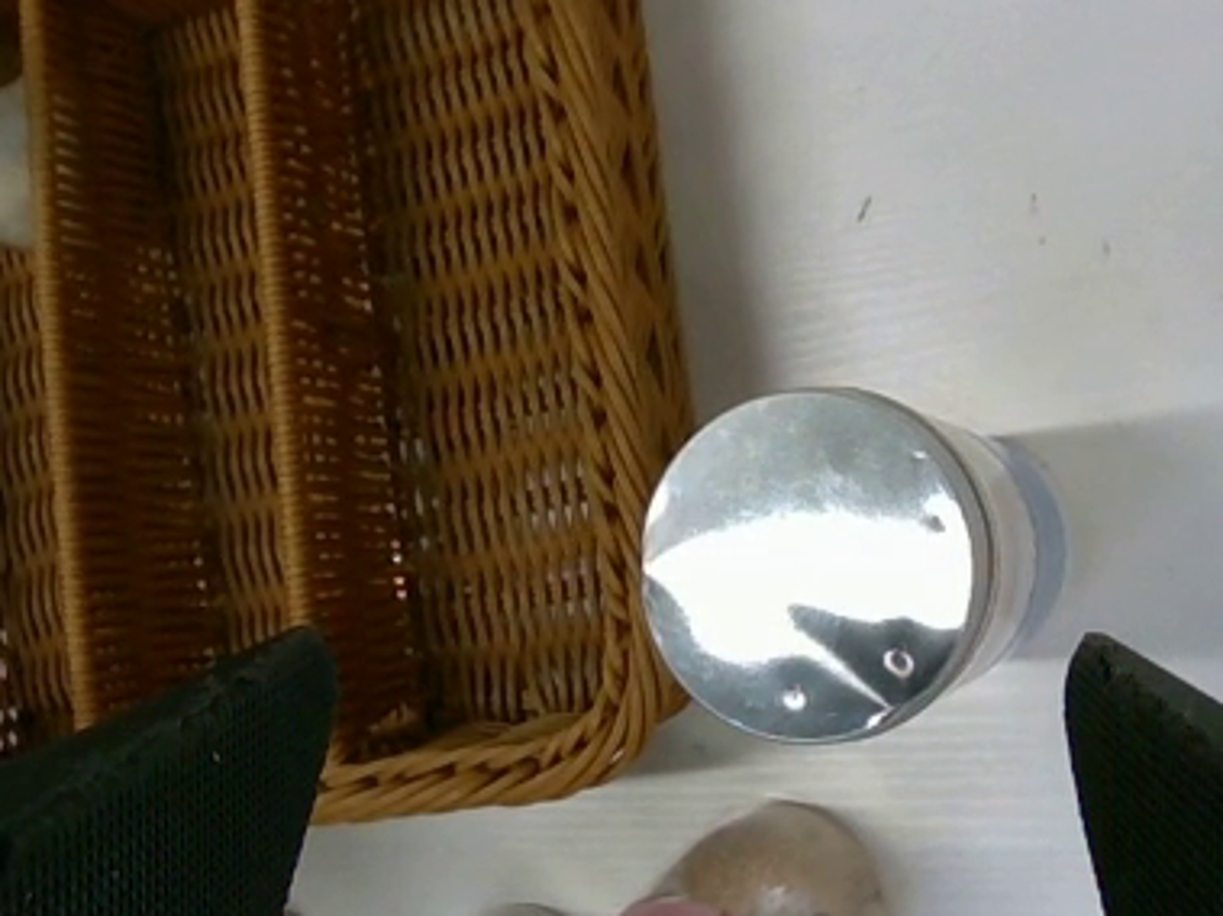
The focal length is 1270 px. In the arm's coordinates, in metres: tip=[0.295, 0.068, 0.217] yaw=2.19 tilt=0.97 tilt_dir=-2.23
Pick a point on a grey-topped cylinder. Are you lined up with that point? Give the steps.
Grey-topped cylinder: at (821, 562)
Where the gripper would land if it went straight down: (837, 629)
Gap right in the image ≈ -0.003 m
Gap up in the image ≈ 0.011 m
Image right, in the arm's axes = (cos(yaw), sin(yaw)) = (cos(2.19), sin(2.19)) = (-0.580, 0.814)
Image up, in the arm's axes = (-sin(yaw), cos(yaw)) = (-0.814, -0.580)
Move = gap right × image right + gap up × image up = -0.003 × (-0.580, 0.814) + 0.011 × (-0.814, -0.580) = (-0.007, -0.009) m
New position = tip + move = (0.295, 0.068) + (-0.007, -0.009) = (0.288, 0.059) m
Length of the move = √((-0.007)² + (-0.009)²) = 0.011 m
Lined up (within 0.02 m)? 0.011 < 0.02, so yes
